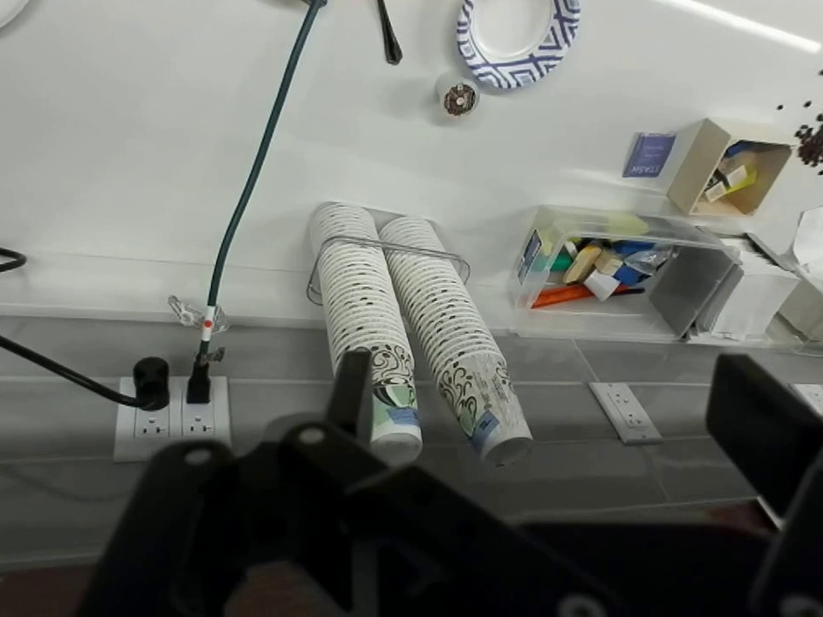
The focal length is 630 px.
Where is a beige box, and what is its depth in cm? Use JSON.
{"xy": [719, 134], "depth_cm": 94.4}
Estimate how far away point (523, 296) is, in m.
1.047
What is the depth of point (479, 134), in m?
0.870
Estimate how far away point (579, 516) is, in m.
0.774
